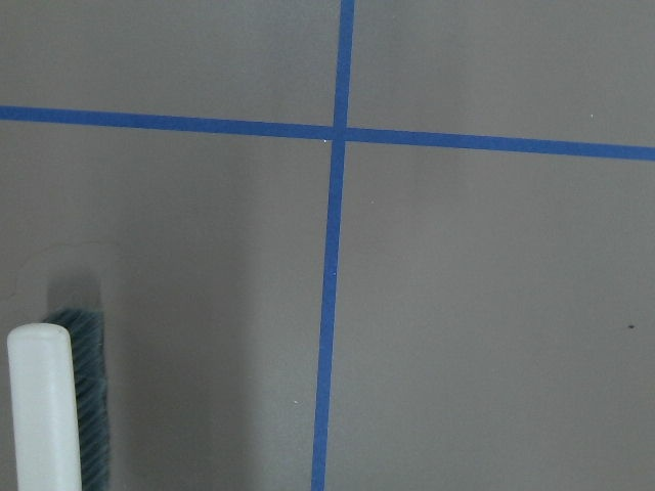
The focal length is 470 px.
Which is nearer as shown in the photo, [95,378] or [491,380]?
[95,378]

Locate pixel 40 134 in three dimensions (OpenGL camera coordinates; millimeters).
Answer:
(-207, 79, -339)

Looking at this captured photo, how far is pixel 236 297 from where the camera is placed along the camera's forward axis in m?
0.348

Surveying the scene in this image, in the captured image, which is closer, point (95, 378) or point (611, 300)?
point (95, 378)

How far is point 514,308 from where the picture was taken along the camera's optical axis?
1.165 feet

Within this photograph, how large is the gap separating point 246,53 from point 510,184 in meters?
0.216

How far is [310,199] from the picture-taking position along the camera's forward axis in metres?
0.347

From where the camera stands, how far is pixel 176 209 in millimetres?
345

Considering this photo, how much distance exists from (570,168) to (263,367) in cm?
27.3

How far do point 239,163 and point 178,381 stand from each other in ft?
0.547

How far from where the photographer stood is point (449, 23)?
13.60 inches

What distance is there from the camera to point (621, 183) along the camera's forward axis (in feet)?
1.163

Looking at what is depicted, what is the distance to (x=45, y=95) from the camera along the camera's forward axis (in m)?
0.338

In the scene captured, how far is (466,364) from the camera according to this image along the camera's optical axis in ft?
1.167

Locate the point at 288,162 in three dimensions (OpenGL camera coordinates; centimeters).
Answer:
(-3.0, 6.0, -34.6)

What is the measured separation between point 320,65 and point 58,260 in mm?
237

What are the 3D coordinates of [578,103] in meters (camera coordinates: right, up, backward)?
(0.186, 0.104, -0.351)

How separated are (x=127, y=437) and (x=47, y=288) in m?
0.124

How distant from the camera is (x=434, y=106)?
34.8 cm

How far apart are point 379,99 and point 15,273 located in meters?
0.293
